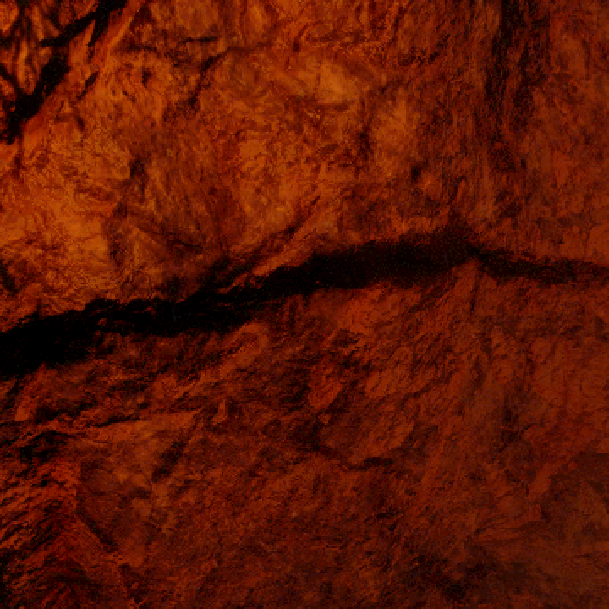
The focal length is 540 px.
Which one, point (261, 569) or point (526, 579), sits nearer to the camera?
point (261, 569)

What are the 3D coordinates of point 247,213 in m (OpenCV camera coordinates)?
(-0.17, -0.25, 1.54)

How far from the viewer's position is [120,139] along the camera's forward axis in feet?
4.53

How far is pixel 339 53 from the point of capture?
1.55 m

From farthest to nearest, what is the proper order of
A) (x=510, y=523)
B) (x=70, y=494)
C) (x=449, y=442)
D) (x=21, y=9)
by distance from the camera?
(x=510, y=523) > (x=449, y=442) > (x=70, y=494) > (x=21, y=9)

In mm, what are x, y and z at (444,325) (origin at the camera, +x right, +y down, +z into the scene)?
(422, 72, 1697)

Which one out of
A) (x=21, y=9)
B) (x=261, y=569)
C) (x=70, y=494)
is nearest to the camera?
(x=21, y=9)

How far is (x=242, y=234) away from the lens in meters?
1.55

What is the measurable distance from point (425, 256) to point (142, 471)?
1022 mm

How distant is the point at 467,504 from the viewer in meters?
1.84

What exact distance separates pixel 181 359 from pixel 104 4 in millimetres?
896

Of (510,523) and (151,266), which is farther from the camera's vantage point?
(510,523)

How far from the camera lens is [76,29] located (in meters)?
1.30

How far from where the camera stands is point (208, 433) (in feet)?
4.96

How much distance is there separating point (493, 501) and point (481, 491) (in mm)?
63

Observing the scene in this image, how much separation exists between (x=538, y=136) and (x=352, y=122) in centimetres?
70

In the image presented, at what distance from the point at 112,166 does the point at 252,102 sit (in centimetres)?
45

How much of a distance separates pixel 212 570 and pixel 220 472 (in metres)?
0.30

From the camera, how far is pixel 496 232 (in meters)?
1.82

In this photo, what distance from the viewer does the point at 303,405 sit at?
1573 millimetres

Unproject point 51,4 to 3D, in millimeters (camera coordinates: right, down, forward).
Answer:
(-588, -689, 1267)

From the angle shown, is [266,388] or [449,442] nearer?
[266,388]

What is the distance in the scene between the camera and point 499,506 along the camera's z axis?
6.13 feet
